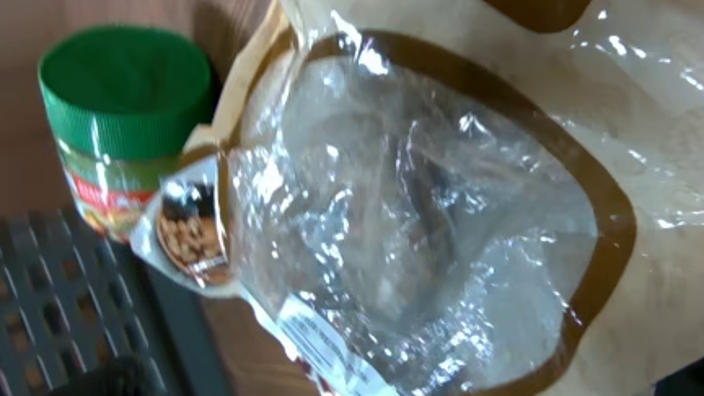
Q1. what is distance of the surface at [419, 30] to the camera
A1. Depth: 8.2 centimetres.

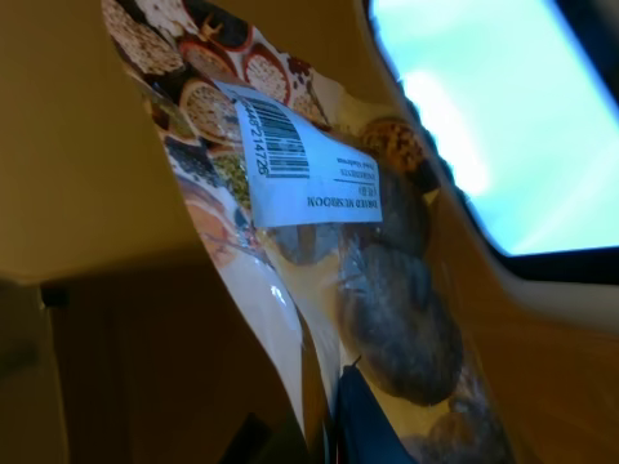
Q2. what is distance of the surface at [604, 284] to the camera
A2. Depth: 6.7 centimetres.

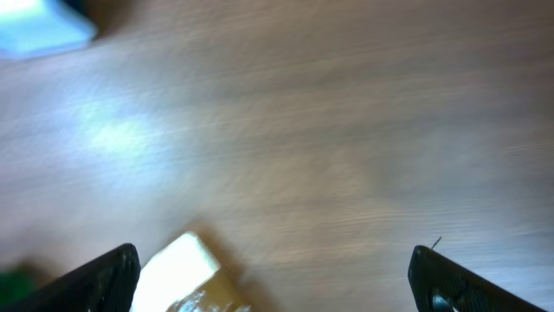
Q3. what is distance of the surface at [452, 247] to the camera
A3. Depth: 24.1 centimetres.

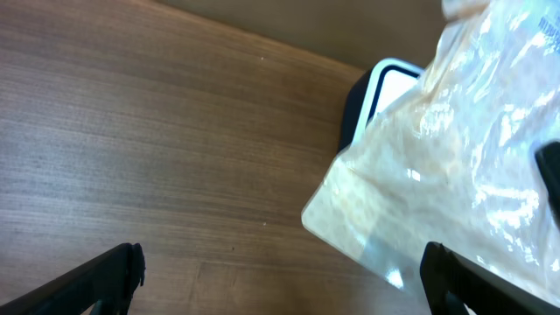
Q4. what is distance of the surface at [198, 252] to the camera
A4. Depth: 28.7 centimetres.

